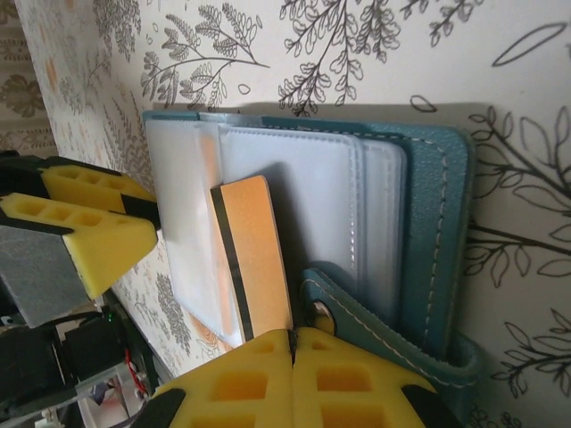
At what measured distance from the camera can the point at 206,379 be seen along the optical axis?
0.066m

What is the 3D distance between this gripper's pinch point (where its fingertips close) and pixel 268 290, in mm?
18

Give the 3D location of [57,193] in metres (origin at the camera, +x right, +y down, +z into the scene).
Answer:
(-0.121, -0.011, 0.181)

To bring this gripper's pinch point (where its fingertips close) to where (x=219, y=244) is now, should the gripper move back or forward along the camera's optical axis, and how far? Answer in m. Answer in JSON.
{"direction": "forward", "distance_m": 0.037}

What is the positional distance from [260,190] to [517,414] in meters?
0.074

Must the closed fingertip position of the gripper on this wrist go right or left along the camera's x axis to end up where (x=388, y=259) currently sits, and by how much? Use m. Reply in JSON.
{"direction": "right", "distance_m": 0.020}

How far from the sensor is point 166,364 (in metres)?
0.321

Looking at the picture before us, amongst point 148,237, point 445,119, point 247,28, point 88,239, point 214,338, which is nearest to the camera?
point 445,119

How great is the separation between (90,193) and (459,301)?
0.593ft

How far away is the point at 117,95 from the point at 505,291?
23.1 cm

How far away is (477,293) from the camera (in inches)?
2.61

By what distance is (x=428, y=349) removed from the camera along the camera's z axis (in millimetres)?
72

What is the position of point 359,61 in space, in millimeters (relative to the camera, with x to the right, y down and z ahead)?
(15, -32, 73)

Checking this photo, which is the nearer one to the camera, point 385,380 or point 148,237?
point 385,380

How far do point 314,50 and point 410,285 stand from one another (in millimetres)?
58

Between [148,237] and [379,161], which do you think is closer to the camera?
[379,161]

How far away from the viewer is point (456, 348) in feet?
0.234

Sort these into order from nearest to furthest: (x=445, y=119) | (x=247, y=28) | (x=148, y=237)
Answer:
(x=445, y=119) < (x=247, y=28) < (x=148, y=237)

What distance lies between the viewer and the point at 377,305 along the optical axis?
0.257 ft

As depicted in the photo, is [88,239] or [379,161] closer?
[379,161]

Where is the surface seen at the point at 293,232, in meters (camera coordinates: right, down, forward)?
(0.002, 0.005, 0.096)

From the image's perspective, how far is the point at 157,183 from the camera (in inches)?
6.52

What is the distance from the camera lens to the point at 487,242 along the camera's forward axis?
0.062 meters

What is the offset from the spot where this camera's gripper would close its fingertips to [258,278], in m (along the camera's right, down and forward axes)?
(-0.010, -0.016, 0.013)

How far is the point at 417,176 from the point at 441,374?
0.037m

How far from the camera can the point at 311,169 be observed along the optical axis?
0.084m

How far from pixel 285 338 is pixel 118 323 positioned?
41.4cm
